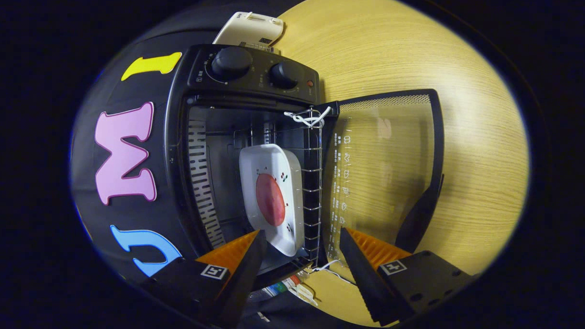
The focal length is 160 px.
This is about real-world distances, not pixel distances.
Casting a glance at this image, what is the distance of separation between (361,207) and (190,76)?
0.806 feet

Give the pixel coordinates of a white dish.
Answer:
(273,172)

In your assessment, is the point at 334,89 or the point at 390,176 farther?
the point at 334,89

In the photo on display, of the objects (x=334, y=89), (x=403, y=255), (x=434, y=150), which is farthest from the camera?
(x=334, y=89)

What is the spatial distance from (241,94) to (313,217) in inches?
7.09

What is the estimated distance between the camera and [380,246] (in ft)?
0.29

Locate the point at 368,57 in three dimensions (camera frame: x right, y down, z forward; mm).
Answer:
(104, -177, 147)

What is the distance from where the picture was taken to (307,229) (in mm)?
186

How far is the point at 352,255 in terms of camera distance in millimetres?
98

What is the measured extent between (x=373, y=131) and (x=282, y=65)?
0.434 ft

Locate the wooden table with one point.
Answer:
(472, 135)

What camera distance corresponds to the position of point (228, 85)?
4.65 inches

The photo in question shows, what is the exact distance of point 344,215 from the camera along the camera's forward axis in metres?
0.18

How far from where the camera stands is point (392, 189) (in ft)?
0.46

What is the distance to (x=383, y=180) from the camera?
0.488ft

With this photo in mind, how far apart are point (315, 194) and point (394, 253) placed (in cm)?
12.0

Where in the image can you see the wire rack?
(312, 183)

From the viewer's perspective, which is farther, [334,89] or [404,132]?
[334,89]

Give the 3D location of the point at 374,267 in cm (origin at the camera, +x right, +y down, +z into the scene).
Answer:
(4.9, 7.4, 6.4)

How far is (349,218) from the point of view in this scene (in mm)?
179
